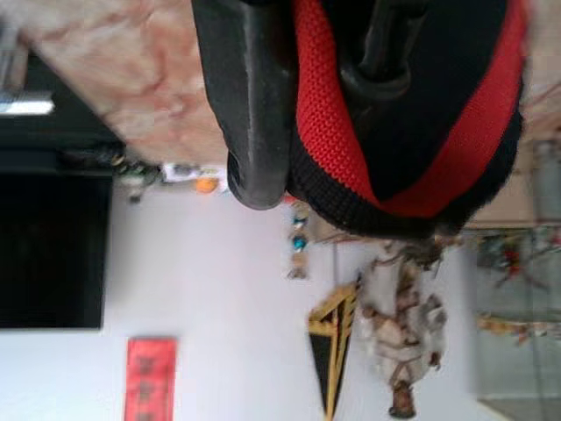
nearest to cam (point (300,132)|point (123,110)) - point (300,132)
point (188,112) z-depth - 675 mm
distance camera to point (17,31) - 445 mm
